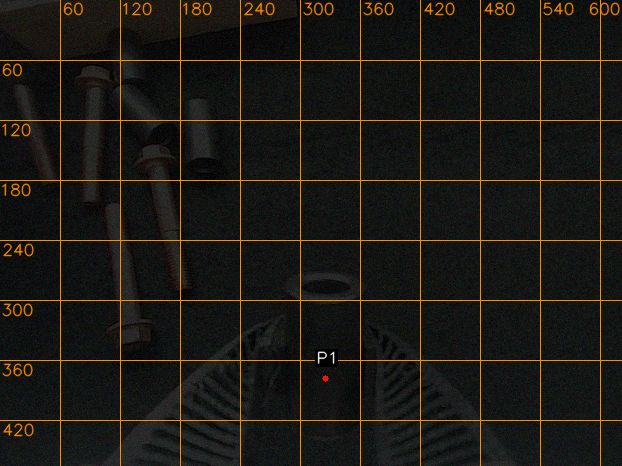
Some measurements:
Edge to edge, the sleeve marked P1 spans 19 mm.
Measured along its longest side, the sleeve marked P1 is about 40 mm.
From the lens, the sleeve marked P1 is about 114 mm away.
